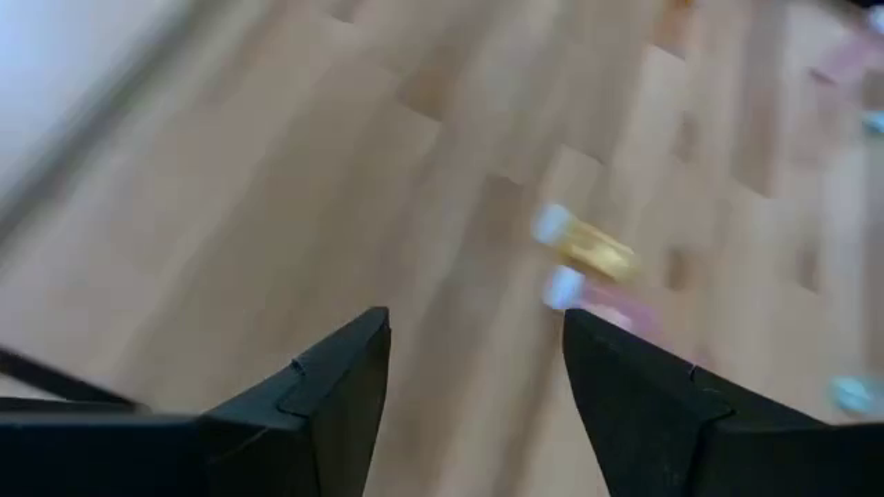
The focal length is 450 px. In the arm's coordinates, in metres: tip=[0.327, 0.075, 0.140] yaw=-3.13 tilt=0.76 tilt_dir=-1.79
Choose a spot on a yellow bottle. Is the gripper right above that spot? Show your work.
Yellow bottle: pixel (562, 232)
Going straight down, the gripper lands at: (406, 388)
Offset right in the image ~ 0.104 m
Offset up in the image ~ 0.104 m
Image right, in the arm's axes = (cos(yaw), sin(yaw)) = (cos(-3.13), sin(-3.13)) = (-1.000, -0.012)
Image up, in the arm's axes = (-sin(yaw), cos(yaw)) = (0.012, -1.000)
Move = offset right * image right + offset up * image up = 0.104 * (-1.000, -0.012) + 0.104 * (0.012, -1.000) = (-0.103, -0.105) m
New position = tip + move = (0.327, 0.075) + (-0.103, -0.105) = (0.224, -0.030) m
Distance to move = sqrt((-0.103)**2 + (-0.105)**2) = 0.147 m
Lined up (within 0.02 m)? 0.147 >= 0.02, so no
